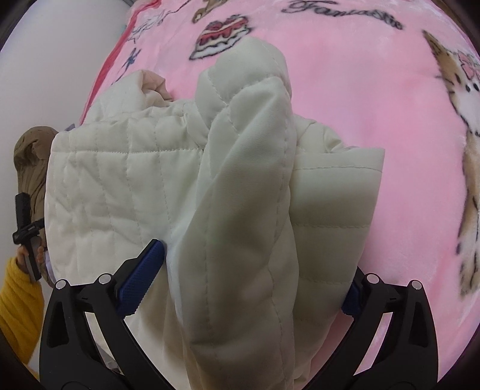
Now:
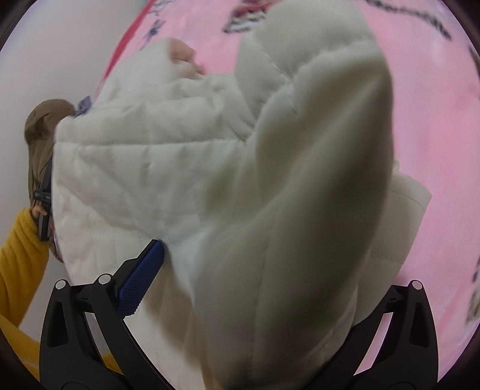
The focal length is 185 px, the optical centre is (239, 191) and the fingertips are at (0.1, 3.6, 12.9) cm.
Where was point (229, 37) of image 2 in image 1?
[194, 64]
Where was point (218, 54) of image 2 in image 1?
[184, 81]
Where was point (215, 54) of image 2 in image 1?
[182, 80]
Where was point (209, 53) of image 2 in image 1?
[177, 80]
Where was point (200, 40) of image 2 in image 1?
[170, 68]
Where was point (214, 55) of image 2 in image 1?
[181, 82]
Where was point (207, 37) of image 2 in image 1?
[176, 65]
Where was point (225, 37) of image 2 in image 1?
[190, 65]
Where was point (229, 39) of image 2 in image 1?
[194, 66]
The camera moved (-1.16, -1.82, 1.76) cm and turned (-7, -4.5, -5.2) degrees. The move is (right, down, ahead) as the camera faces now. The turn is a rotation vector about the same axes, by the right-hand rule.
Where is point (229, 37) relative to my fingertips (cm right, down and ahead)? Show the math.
Match in image 1: (194, 64)
Lens distortion: too large to triangulate
Depth by eye ≈ 15.2 cm
Right of the camera ≈ -1.1 cm
Down from the camera ≈ -17.1 cm
Offset = (right, down, depth) − fingertips = (-1.1, -17.1, 15.2) − (0.1, 3.6, 12.9) = (-1.2, -20.7, 2.3) cm
Between the fingers? no
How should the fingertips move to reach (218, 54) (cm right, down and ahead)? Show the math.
Match in image 1: (184, 81)
Lens distortion: too large to triangulate
Depth by eye ≈ 15.9 cm
Right of the camera ≈ -2.3 cm
Down from the camera ≈ -14.7 cm
Offset = (right, down, depth) − fingertips = (-2.3, -14.7, 15.9) − (0.1, 3.6, 12.9) = (-2.4, -18.3, 3.0) cm
Between the fingers? no
